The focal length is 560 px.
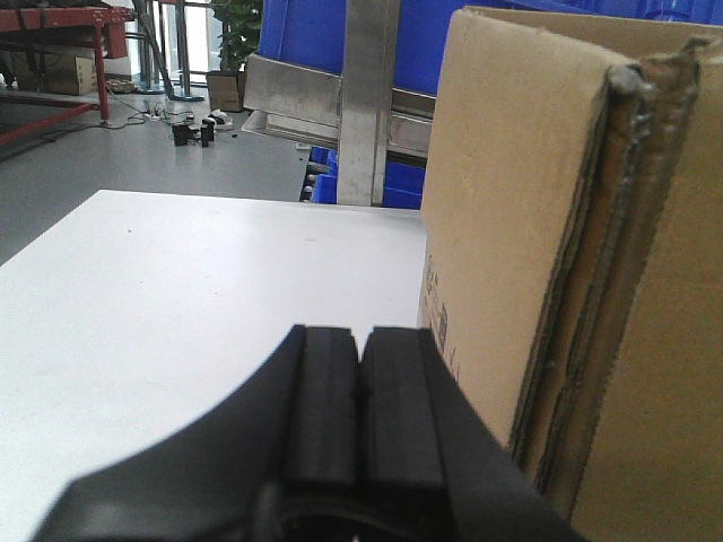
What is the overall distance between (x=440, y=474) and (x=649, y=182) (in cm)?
7.2

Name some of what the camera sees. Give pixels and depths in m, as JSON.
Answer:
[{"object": "white table", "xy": [202, 293], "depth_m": 0.522}, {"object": "box", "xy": [531, 225], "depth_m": 0.143}]

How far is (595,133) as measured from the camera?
112mm

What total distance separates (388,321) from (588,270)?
14.76 inches

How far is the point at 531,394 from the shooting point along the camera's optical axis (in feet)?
0.459

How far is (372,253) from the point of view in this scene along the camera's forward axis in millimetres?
624

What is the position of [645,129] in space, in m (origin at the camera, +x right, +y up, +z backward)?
(0.055, 0.022, -0.104)

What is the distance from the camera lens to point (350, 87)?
708mm

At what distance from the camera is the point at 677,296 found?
0.116 m

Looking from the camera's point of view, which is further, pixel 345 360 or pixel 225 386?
pixel 225 386

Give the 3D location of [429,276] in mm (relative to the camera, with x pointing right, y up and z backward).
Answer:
(43, -16, -292)

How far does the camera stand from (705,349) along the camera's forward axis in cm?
12.1

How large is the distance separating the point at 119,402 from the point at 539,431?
32.4 centimetres

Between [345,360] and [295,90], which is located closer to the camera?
[345,360]

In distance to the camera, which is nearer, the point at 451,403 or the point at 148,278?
the point at 451,403

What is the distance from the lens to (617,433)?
0.129m

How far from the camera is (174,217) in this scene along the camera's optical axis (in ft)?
2.221
